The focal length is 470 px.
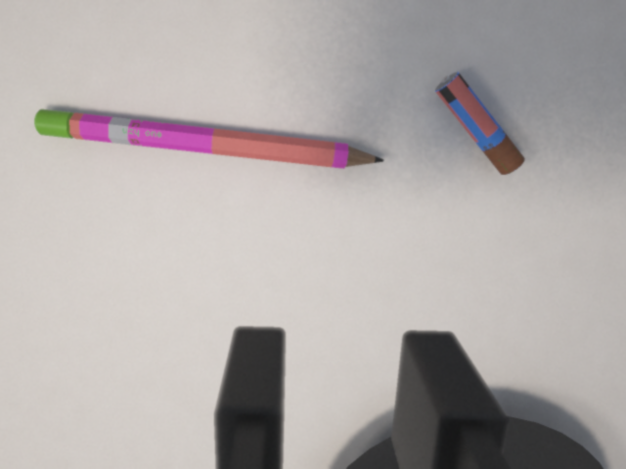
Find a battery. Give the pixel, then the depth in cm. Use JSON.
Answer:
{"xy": [479, 123], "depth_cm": 18.0}

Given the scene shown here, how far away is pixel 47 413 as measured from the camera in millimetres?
219

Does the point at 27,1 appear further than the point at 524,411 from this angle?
No

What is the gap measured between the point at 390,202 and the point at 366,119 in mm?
36

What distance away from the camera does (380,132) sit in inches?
7.44

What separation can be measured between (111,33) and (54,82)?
0.030 meters

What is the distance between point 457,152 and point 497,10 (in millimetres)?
54

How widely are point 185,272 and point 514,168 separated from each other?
0.142 m

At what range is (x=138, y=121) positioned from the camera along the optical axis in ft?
0.578

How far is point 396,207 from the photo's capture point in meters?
0.198

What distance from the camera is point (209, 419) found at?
0.736 ft

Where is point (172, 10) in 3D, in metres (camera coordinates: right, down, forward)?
(-0.052, -0.084, 0.171)

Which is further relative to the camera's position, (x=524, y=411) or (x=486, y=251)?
(x=524, y=411)

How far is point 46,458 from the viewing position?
0.741 feet

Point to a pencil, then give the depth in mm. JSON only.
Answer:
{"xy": [200, 140], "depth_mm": 176}

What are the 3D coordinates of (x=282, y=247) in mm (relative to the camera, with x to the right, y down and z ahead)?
(-13, 6, 201)

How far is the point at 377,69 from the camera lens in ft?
0.597

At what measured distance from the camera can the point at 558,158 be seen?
196 mm
